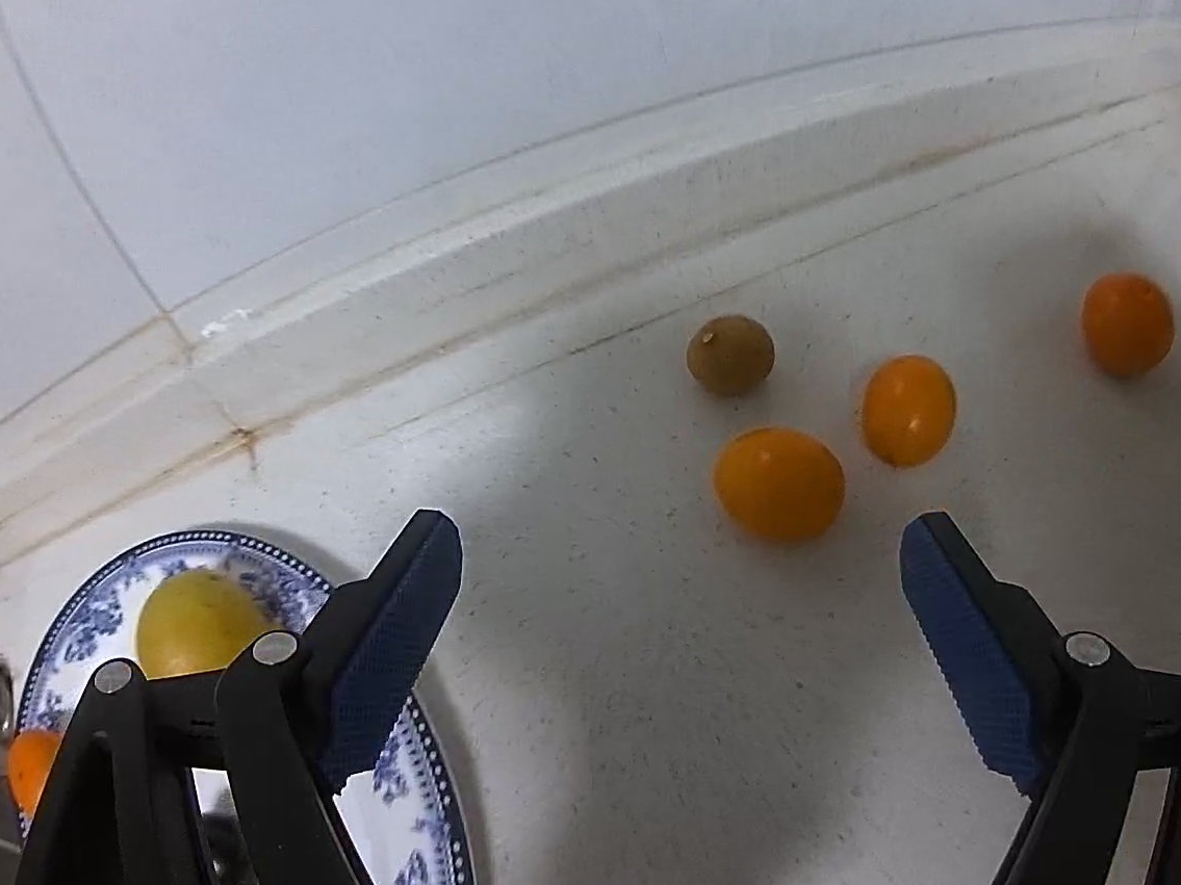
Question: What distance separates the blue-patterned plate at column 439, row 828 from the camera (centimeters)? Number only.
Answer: 11.6

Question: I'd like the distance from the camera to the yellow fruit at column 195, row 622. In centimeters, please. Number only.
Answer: 12.3

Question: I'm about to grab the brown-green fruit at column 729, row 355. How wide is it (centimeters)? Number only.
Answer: 2.8

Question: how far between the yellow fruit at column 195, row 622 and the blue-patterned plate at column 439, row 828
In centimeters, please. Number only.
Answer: 8.4

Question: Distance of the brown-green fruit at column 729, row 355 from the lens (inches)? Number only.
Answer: 8.0

